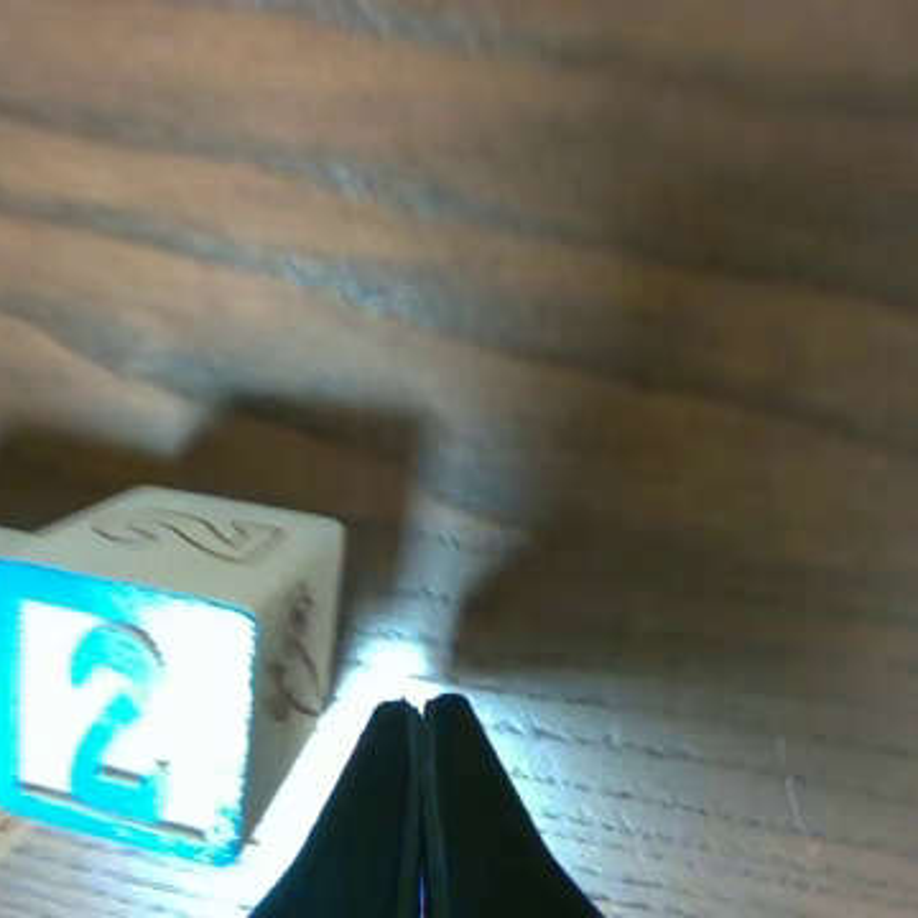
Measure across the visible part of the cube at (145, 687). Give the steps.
Physical span ≈ 4.0 cm
Edge pixels: (119, 841), (180, 492)
Apparent span = √((180 − 119)² + (841 − 492)²) = 354 px
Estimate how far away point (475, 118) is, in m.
0.094
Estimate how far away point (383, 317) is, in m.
0.100
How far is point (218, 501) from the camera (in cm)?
10.7
